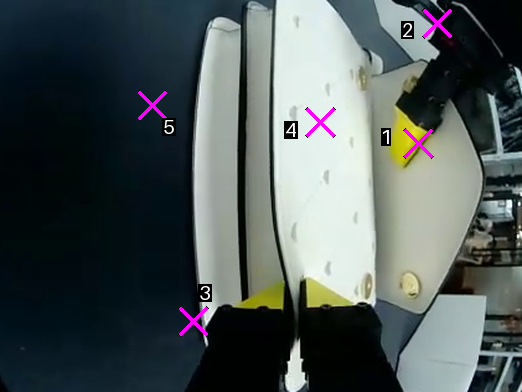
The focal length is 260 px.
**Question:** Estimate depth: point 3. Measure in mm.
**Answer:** 130 mm

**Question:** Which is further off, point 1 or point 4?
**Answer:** point 1

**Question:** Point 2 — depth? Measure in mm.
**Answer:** 103 mm

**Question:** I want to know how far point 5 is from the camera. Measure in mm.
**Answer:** 118 mm

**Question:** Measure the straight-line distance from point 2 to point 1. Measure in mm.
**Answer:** 86 mm

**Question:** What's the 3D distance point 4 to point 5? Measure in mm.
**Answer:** 85 mm

